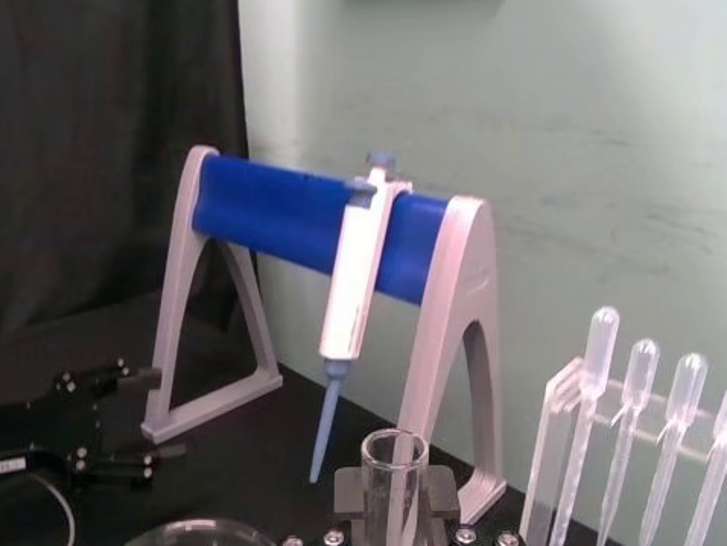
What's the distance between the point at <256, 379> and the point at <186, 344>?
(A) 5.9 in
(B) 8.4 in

A

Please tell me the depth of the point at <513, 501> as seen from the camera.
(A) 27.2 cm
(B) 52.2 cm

B

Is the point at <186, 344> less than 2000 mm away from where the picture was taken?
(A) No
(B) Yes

B

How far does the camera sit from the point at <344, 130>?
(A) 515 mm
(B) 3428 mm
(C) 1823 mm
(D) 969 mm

D

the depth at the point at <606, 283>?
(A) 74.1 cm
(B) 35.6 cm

A

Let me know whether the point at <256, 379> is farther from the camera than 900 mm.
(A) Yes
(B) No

B

